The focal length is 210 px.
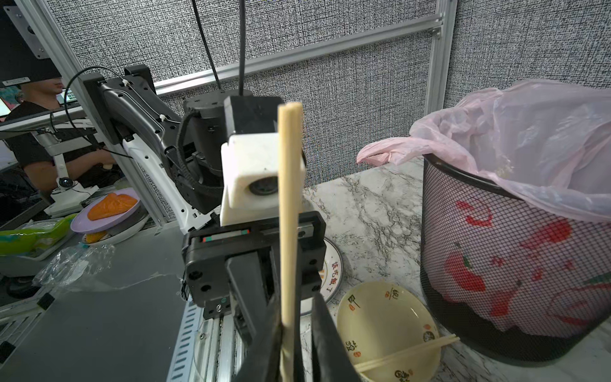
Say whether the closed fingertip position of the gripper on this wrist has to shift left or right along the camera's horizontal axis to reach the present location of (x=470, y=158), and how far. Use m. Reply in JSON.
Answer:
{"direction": "right", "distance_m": 0.183}

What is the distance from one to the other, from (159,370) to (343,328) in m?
0.327

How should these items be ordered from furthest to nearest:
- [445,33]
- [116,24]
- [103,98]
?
[445,33] > [116,24] > [103,98]

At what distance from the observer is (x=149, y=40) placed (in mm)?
558

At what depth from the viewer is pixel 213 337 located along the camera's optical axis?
40.1 centimetres

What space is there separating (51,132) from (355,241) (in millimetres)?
971

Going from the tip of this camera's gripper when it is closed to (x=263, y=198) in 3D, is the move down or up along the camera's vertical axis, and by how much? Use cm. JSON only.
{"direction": "up", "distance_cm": 4.5}

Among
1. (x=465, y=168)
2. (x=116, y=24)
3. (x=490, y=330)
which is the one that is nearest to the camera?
(x=465, y=168)

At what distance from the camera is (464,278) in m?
0.271

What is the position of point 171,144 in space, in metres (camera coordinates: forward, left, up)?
(0.261, 0.154, 0.047)

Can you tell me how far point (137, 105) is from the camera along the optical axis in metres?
0.285

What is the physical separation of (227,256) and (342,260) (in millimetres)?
370

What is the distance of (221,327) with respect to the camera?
41.8cm

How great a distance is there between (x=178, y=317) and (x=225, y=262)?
43.0 cm

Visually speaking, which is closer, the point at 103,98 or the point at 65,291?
the point at 103,98

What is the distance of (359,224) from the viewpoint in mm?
571

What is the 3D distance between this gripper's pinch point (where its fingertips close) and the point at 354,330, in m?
0.332

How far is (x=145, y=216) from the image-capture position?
2.411ft

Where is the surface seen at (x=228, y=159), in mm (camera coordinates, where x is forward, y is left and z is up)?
(92, 30, 10)

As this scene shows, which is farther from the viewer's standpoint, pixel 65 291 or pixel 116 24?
pixel 65 291

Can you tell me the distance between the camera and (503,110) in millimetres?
282

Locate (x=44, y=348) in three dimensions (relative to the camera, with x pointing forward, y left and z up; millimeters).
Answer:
(446, 529, -319)

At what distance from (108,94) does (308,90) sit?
528 millimetres

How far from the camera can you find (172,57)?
58.3cm

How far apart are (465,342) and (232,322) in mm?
391

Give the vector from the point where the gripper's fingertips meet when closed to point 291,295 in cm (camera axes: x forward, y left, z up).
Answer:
(-1.6, 0.3, 1.2)

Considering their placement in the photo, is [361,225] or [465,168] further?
[361,225]
